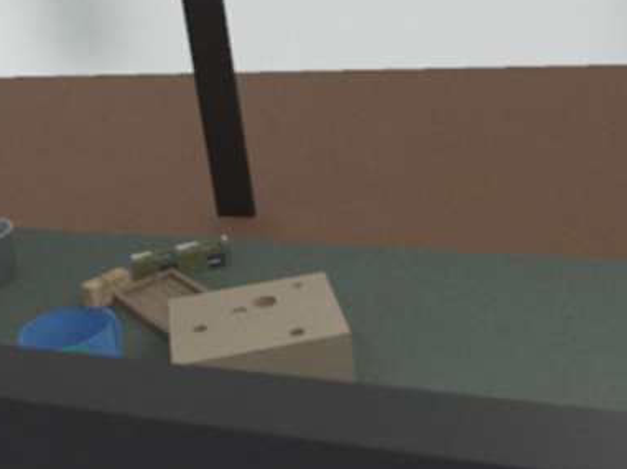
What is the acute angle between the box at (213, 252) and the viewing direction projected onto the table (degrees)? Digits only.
77
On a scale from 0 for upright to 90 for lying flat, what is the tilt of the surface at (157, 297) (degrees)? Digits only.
90
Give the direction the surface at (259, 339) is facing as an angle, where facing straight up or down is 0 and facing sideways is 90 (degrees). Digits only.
1
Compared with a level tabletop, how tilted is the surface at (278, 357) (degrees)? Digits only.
90
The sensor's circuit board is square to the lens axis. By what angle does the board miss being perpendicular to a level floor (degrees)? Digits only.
23
